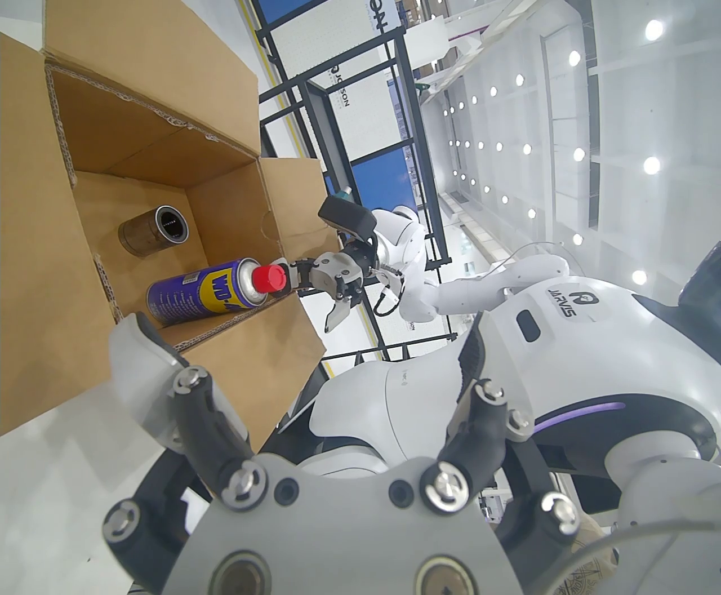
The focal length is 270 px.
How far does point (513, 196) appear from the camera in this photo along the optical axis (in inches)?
200.30

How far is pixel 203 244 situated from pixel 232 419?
487mm

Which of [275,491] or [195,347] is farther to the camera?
[195,347]

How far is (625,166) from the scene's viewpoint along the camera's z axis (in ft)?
9.643

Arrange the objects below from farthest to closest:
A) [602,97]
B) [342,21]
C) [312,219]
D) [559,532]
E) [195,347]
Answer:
[602,97]
[342,21]
[312,219]
[195,347]
[559,532]

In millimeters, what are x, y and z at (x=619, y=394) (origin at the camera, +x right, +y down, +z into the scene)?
(305, 103, 278)

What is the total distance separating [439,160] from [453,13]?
2793 millimetres

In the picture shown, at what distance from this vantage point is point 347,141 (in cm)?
287.1

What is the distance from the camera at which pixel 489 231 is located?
5.599 metres

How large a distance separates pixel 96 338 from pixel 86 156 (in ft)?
0.885

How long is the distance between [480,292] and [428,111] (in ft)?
22.344

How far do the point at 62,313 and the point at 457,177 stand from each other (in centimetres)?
747.1

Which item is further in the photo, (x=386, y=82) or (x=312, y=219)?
(x=386, y=82)

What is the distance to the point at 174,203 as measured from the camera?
0.443 m

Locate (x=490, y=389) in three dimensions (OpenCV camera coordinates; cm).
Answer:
(4.3, 2.6, 7.8)

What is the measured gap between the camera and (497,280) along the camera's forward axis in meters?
0.576

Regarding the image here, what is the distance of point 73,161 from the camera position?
28.5 centimetres

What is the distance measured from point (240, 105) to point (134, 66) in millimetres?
175

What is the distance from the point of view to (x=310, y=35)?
2404 millimetres

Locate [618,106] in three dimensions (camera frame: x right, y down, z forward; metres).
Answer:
(3.177, -2.264, 2.781)

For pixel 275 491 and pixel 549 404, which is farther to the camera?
pixel 549 404

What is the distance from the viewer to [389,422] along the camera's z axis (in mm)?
482

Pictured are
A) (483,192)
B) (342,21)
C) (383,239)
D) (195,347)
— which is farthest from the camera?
(483,192)
